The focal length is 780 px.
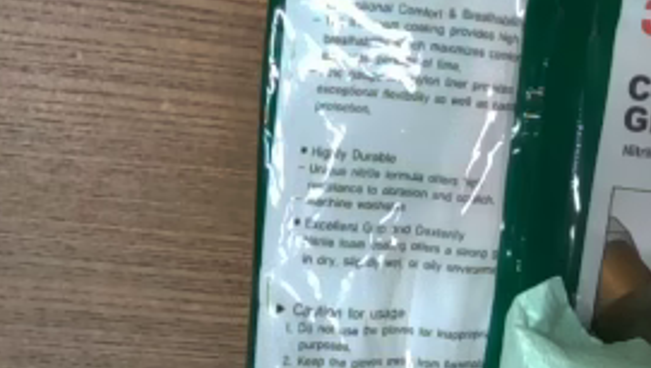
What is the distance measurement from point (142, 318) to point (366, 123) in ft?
0.221

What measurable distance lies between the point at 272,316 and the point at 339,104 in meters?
0.047

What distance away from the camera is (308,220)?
0.547 ft

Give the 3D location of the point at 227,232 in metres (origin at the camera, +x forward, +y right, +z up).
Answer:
(0.181, -0.021, -0.011)

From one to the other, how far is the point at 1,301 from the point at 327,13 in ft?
0.315

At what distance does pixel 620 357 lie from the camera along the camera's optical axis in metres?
0.139

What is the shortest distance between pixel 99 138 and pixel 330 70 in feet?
0.177

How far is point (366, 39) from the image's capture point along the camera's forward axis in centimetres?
16.5

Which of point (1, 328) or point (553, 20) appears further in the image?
point (1, 328)

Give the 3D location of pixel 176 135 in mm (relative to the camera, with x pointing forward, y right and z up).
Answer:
(181, -32, 11)

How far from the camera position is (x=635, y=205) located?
0.165 metres

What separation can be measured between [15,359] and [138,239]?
0.038 m

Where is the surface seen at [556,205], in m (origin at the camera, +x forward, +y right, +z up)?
(0.166, 0.051, -0.005)

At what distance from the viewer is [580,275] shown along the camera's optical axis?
0.168m

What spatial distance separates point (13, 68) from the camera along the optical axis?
0.181 m

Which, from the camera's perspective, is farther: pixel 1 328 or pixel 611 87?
pixel 1 328

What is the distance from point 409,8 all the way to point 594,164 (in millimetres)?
52

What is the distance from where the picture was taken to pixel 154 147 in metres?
0.181

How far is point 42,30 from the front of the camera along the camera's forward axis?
18.0 centimetres

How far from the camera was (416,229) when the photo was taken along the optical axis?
0.547 ft
